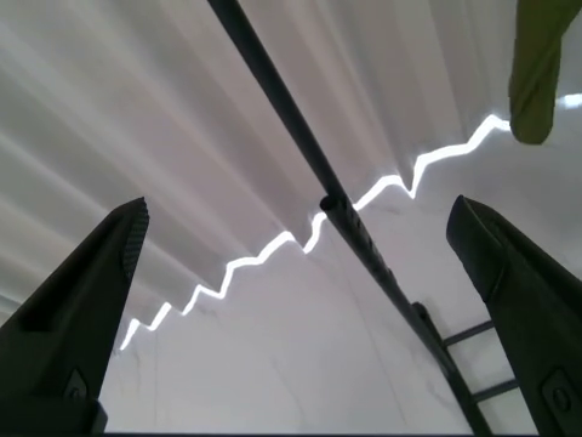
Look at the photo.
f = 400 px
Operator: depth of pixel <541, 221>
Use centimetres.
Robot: 110.1 cm
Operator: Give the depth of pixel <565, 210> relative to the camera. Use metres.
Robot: 1.088 m
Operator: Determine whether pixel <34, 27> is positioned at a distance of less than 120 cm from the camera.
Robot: Yes
